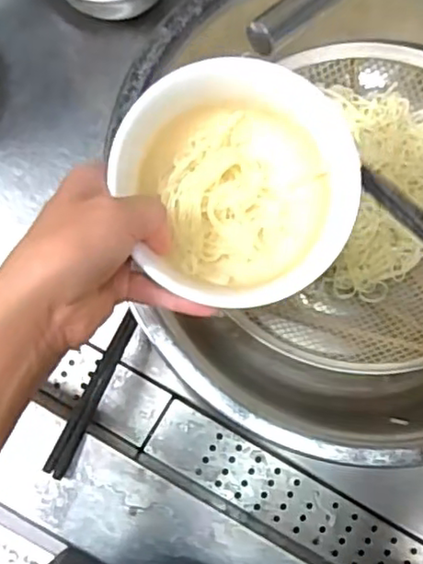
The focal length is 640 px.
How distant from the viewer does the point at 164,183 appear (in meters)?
0.38

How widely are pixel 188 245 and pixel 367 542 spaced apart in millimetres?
338

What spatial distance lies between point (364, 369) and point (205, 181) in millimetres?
196

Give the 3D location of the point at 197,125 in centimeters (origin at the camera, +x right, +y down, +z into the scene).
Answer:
(-0.7, -8.8, 37.5)

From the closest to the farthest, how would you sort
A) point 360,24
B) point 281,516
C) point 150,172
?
point 150,172 → point 281,516 → point 360,24

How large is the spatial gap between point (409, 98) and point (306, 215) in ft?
0.84

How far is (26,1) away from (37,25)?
0.067 feet

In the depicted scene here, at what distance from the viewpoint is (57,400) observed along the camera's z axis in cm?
56.8

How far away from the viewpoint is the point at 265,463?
0.56 meters

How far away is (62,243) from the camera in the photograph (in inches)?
11.66

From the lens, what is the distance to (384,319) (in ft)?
1.73

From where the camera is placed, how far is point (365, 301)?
0.54m

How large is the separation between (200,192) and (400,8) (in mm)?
455

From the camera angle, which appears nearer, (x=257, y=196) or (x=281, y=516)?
(x=257, y=196)

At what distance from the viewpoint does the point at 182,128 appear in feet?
1.22

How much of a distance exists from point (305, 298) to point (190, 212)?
0.20 meters

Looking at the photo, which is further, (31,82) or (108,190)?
(31,82)

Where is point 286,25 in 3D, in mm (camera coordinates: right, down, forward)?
(53, -175, 453)

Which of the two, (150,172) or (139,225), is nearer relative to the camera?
(139,225)

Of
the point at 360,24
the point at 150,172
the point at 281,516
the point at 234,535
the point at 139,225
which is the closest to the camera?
the point at 139,225

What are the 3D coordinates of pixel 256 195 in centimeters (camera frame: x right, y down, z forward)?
(2.8, -5.1, 38.8)

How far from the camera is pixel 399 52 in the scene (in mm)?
573

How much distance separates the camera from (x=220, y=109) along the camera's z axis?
1.220ft
